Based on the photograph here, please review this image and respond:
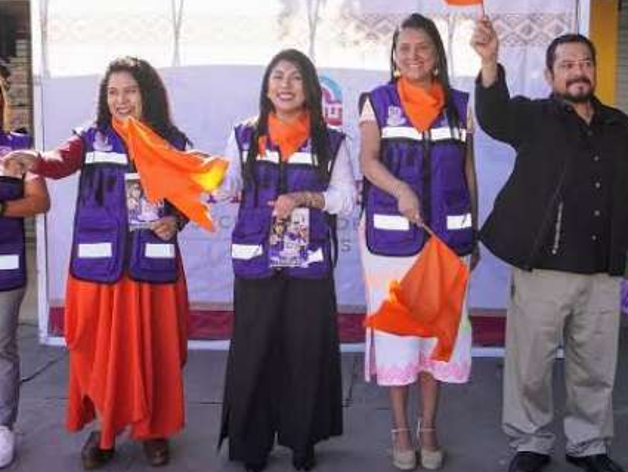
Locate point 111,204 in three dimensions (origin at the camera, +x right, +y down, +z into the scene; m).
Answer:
(-0.82, -0.13, 3.64)

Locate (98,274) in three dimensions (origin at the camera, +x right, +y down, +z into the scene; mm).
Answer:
(-868, 154, 3622)

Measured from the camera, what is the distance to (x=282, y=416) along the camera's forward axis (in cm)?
373

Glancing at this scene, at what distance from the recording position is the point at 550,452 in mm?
3804

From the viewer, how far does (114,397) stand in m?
3.66

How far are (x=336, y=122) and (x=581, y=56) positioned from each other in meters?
2.02

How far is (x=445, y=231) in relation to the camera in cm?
354

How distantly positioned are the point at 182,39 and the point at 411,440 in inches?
110

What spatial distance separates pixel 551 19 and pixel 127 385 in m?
3.10

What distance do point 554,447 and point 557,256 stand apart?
3.36 ft

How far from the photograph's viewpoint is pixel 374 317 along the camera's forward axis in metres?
3.40

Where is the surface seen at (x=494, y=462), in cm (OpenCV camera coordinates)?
(79, 98, 385)

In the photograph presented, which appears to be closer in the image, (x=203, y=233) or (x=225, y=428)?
(x=225, y=428)

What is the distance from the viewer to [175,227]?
3.68 m

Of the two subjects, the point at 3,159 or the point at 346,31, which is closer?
the point at 3,159

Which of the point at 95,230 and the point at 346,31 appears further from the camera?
the point at 346,31

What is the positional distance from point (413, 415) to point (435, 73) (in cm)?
179

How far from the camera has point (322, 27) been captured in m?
5.18

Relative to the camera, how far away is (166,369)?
12.4 ft

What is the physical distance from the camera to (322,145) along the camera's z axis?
362cm

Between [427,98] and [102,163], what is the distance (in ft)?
4.42
